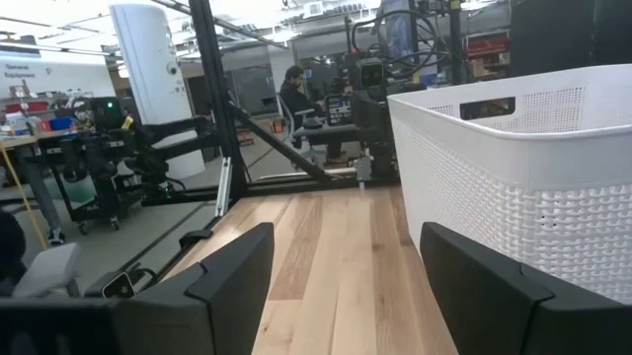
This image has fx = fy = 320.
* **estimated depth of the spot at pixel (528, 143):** 141 millimetres
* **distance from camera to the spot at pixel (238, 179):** 823 millimetres
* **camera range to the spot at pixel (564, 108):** 455 millimetres
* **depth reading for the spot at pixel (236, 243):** 87 millimetres
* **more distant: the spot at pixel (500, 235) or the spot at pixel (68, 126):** the spot at pixel (68, 126)
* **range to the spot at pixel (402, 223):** 553 millimetres
